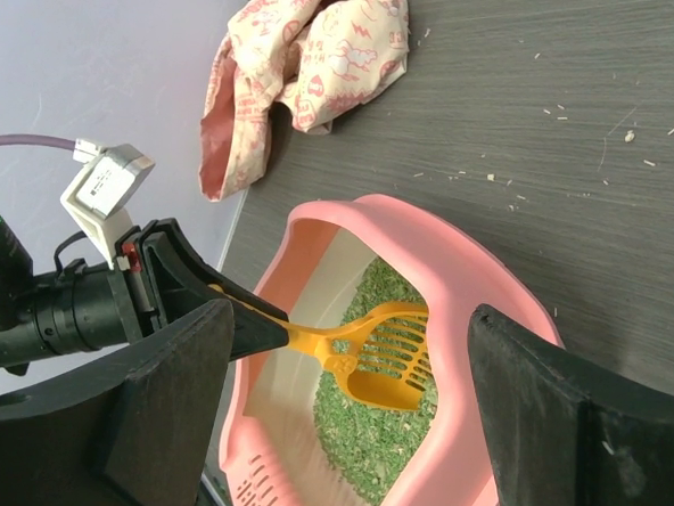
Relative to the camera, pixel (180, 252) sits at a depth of 36 centimetres.
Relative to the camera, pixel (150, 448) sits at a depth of 9 centimetres.
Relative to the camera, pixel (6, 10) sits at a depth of 65 centimetres.
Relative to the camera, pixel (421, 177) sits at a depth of 53 centimetres.
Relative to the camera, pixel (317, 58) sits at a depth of 59 centimetres.
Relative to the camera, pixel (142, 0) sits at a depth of 73 centimetres.
